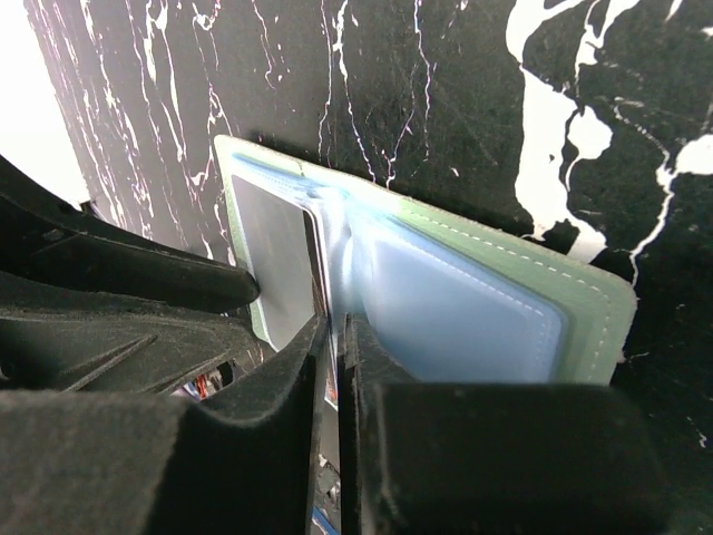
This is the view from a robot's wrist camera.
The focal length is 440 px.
Work out whether the surface at (57, 388) or the surface at (615, 220) is the more distant one. That's the surface at (57, 388).
Is the surface at (584, 70) in front of the surface at (421, 365), as seen from the camera? (yes/no) Yes
How far is the surface at (272, 410) from where the picture was taken? I'd estimate 6.7 centimetres.
So how far away from us is the surface at (507, 232) in this picture? About 9.7 centimetres from the camera.
What's the range from the camera to the surface at (296, 98)? It's roughly 13.9 centimetres from the lens.
What is the direct line distance between the surface at (615, 220) and the surface at (296, 98)? approx 10.1 centimetres
